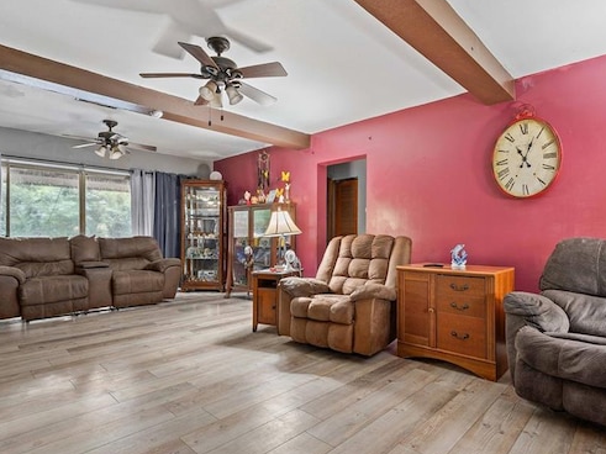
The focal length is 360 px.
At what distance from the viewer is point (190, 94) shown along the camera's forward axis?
3914 millimetres

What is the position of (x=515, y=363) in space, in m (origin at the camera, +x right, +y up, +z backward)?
(1.31, -0.84, -2.19)

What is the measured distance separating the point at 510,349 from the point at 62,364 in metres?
3.31

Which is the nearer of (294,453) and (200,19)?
(294,453)

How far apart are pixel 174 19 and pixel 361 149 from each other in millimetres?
2697

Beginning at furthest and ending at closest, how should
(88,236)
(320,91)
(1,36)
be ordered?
(88,236), (320,91), (1,36)

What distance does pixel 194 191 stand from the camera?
674cm

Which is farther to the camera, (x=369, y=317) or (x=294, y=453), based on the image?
(x=369, y=317)

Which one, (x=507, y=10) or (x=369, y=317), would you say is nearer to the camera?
(x=507, y=10)

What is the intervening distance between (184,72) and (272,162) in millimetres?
2688

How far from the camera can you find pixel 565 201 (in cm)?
301

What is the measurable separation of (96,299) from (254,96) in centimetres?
347

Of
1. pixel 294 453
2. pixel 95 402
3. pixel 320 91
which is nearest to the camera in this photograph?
pixel 294 453

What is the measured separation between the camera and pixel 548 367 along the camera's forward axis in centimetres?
194

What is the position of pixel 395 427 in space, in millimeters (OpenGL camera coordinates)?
(499, -1080, -1898)

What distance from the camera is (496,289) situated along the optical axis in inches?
102

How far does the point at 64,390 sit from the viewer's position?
7.79 feet

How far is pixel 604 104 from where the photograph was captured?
112 inches

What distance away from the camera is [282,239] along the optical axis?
5.40 metres

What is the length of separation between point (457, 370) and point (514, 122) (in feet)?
7.33

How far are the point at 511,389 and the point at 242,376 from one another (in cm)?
186

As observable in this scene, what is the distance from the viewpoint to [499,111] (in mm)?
3416

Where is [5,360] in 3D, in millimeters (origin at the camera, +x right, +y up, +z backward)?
(-2428, -1097, -2933)
